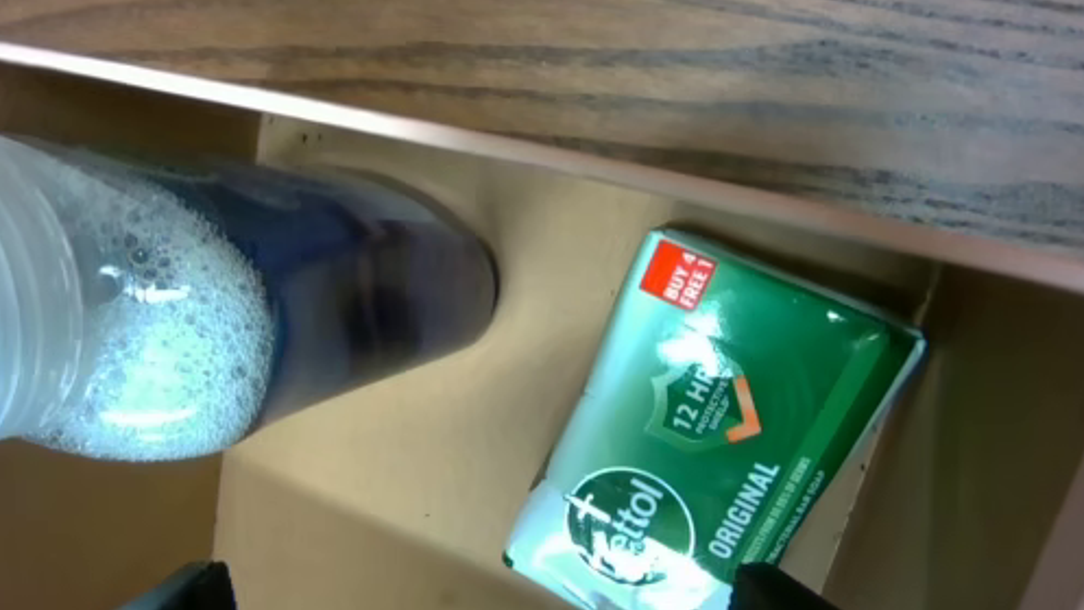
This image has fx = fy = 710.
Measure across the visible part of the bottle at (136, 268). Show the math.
Actual size ≈ 4.2 cm
Edge pixels: (133, 458), (138, 164)
Size in the image = sqrt((138 - 133)^2 + (458 - 164)^2) = 294 px
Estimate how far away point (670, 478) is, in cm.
15.2
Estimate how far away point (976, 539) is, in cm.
9.6
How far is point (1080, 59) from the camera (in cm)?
13.6
